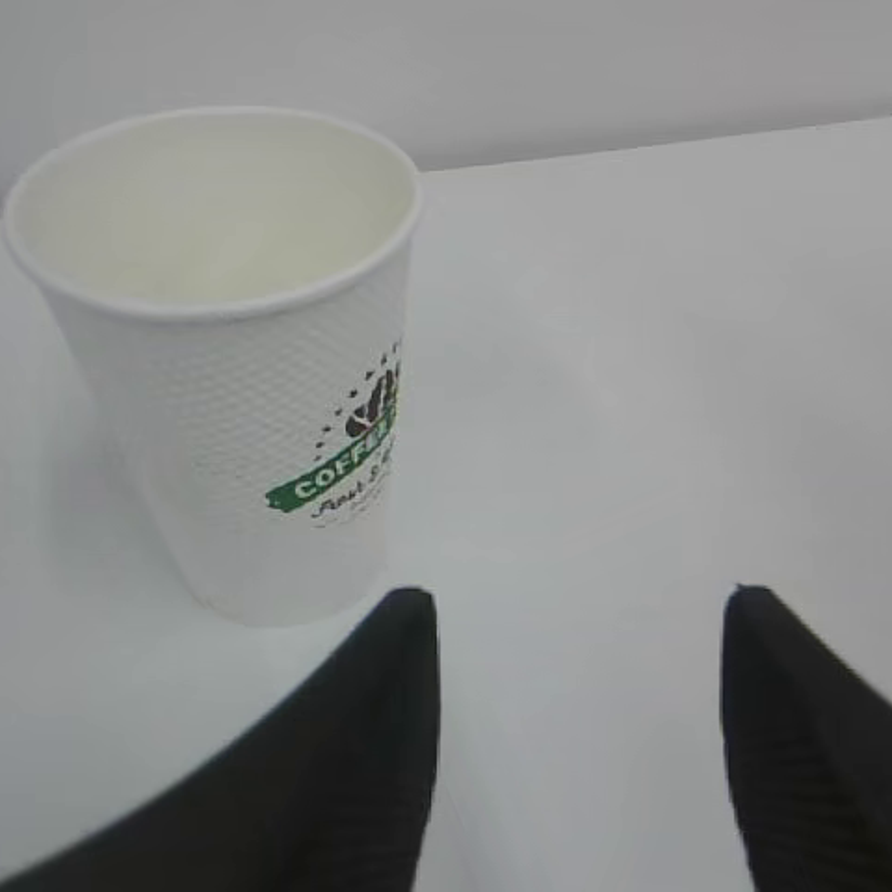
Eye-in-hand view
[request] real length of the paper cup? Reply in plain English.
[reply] 11.2 cm.
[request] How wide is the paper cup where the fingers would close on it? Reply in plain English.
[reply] I'd say 7.0 cm.
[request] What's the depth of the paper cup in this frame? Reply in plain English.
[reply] I'd say 17.9 cm.
